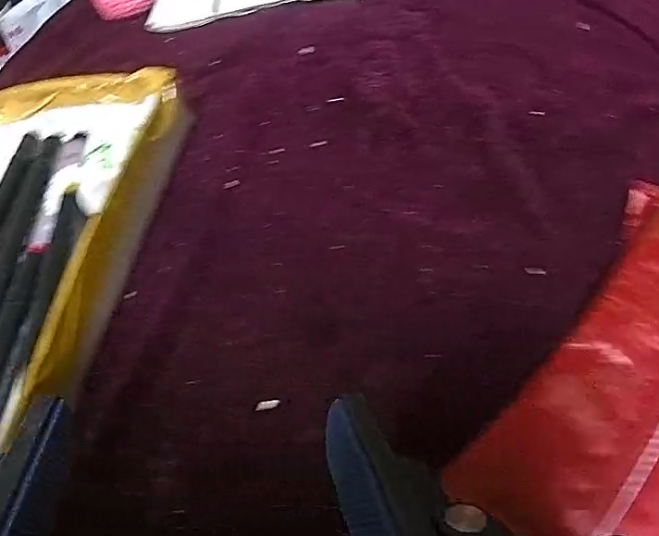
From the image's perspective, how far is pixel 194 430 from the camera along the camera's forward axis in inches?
8.10

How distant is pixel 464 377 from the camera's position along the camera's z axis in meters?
0.200

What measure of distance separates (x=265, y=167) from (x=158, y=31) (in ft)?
0.675

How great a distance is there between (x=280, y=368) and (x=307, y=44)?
226mm

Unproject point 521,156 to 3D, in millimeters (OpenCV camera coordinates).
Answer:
(94, -51, 258)

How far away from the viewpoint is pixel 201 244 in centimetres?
26.4

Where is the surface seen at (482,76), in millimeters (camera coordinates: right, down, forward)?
(90, -104, 299)

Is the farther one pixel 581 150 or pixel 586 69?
pixel 586 69

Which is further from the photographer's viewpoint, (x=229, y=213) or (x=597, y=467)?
(x=229, y=213)

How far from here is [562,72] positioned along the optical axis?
0.951 ft

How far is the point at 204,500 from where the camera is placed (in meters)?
0.188

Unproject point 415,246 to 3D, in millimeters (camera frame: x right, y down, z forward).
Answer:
(36, -9, 239)

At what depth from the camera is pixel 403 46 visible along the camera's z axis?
0.329 metres

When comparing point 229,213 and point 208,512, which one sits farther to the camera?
point 229,213

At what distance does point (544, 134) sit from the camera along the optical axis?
0.264 metres

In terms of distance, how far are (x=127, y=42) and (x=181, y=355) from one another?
30.3cm

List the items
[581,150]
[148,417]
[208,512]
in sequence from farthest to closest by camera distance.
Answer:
[581,150], [148,417], [208,512]

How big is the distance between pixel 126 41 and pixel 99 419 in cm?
32.5

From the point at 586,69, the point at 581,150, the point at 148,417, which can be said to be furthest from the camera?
the point at 586,69

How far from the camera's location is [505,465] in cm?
15.9

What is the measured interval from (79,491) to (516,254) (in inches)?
7.85

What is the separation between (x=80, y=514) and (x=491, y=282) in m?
0.185

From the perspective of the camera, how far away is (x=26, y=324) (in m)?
0.241
